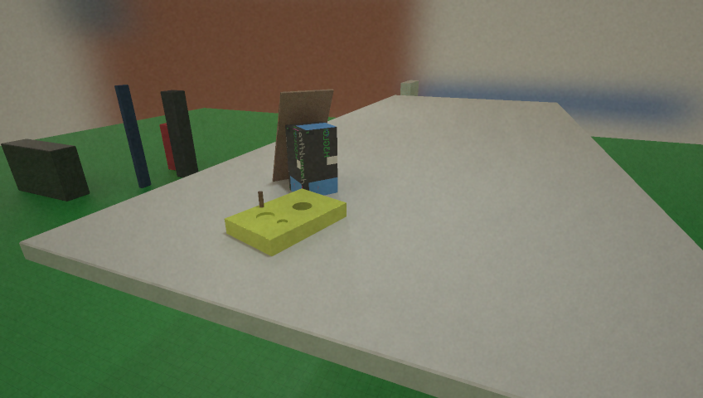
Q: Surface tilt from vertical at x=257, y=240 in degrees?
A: 0
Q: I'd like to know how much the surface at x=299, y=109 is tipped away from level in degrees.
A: 65
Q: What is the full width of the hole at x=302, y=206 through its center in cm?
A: 3
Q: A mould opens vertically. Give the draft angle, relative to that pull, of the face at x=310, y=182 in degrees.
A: 0
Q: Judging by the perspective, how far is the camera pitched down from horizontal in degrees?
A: 23
